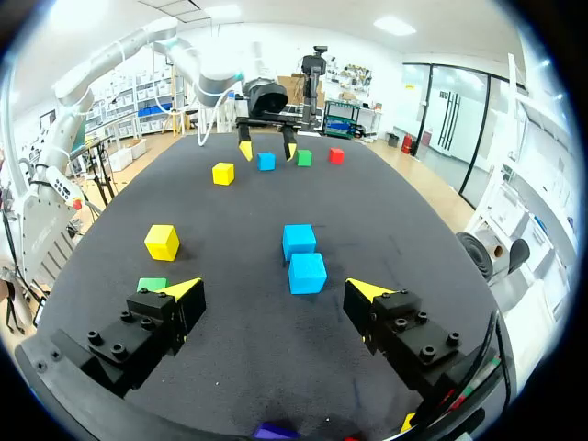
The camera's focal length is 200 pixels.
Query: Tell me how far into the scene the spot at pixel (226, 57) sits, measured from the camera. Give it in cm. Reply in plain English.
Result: About 35.6 centimetres.
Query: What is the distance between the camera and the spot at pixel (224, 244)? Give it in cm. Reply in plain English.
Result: The depth is 22.7 centimetres.
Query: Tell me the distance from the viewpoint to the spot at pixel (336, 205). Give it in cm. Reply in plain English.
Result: It's about 31.5 centimetres away.
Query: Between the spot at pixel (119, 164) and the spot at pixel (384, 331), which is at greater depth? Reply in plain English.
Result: That's the spot at pixel (119, 164).
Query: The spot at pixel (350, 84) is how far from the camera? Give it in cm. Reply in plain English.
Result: Close to 349.6 centimetres.
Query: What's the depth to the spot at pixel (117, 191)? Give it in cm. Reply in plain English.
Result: Around 164.5 centimetres.
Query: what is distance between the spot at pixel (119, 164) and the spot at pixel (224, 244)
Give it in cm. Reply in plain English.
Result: 296.8 centimetres or so.
